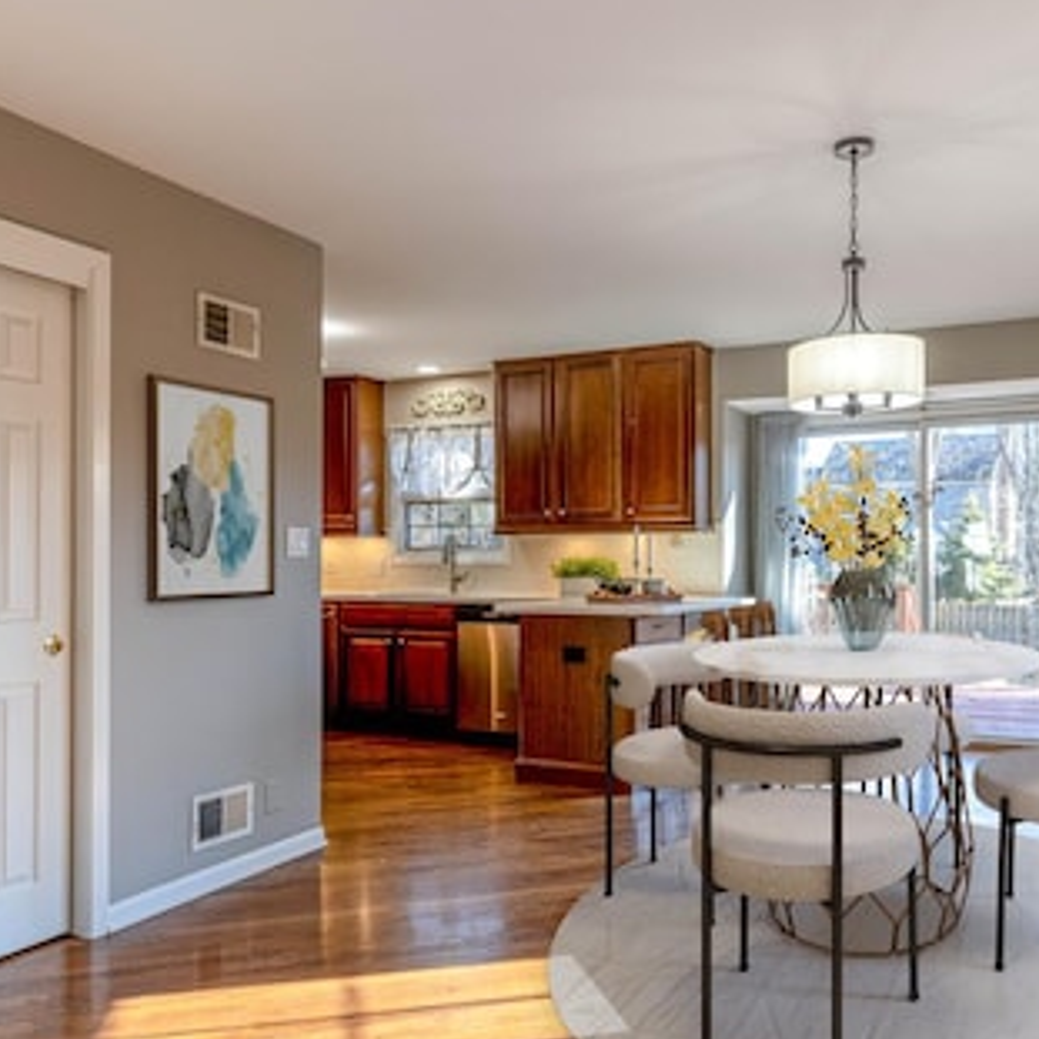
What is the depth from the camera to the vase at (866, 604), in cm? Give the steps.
Opposite edges: (862, 567), (862, 651)
Physical span across the view ≈ 25.9 cm
Span in the image = 651 − 567 = 84 px
Focal length ≈ 1030 px
Distance = focal length × physical span ÷ span in the image = 1030 × 25.9 ÷ 84 = 317.6 cm
